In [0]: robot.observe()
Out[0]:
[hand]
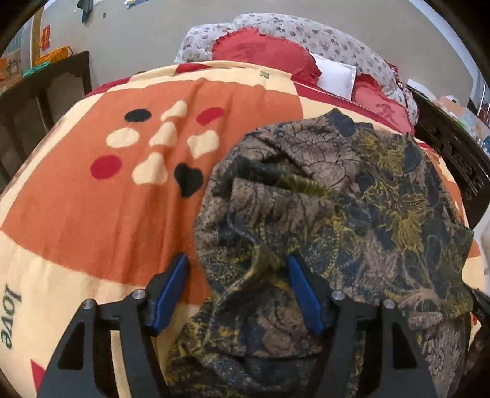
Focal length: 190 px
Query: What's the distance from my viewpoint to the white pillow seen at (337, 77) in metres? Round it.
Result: 0.54
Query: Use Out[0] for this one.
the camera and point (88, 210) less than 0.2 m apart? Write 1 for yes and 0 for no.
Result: 1
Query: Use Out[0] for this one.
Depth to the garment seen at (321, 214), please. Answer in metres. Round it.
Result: 0.13
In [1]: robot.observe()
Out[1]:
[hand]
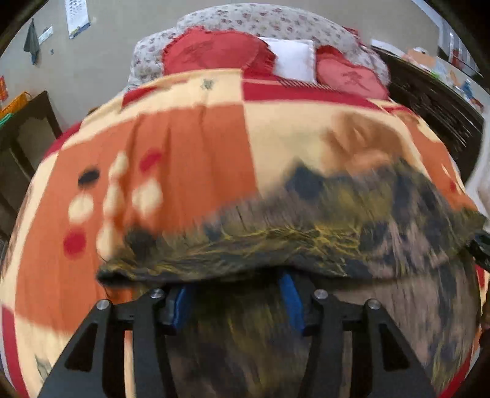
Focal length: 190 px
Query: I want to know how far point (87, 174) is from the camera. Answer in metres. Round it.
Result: 0.17
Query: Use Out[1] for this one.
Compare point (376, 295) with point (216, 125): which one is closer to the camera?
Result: point (376, 295)
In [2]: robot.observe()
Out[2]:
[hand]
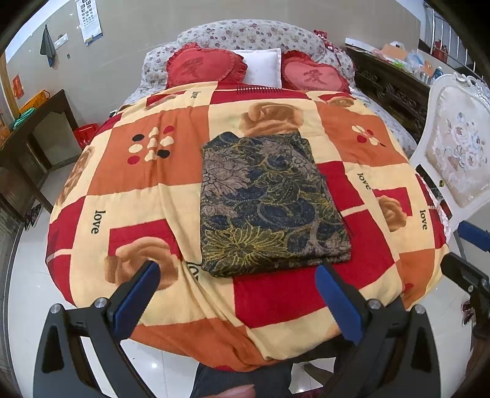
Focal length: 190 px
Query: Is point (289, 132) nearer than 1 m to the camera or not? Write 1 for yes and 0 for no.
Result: 1
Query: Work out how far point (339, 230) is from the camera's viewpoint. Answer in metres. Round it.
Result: 0.25
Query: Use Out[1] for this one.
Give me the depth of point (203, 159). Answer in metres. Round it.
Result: 0.18
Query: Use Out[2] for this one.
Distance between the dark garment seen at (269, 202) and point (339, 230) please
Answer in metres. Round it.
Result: 0.12
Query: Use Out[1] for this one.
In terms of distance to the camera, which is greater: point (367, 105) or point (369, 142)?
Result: point (367, 105)
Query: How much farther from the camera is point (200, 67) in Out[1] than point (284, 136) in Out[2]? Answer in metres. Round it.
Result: 0.07
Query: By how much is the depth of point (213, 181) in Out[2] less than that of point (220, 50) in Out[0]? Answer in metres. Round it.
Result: 0.23
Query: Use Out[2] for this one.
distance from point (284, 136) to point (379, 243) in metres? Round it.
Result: 0.31
